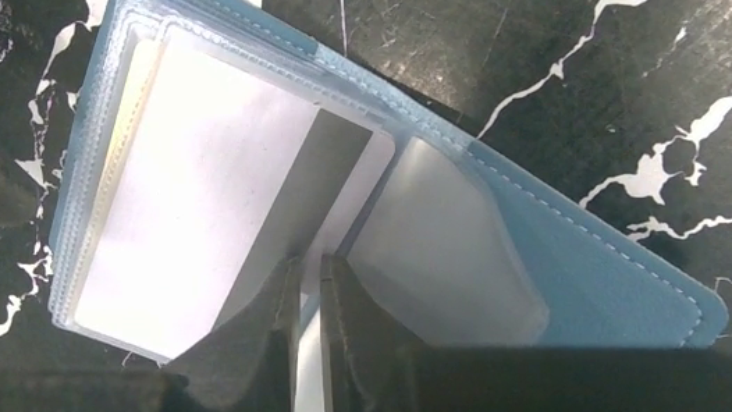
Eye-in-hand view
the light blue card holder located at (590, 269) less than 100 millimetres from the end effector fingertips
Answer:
yep
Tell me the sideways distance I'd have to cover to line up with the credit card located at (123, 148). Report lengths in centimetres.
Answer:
Approximately 3.8 centimetres left.
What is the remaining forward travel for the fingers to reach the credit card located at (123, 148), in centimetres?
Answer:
Approx. 1.8 centimetres.
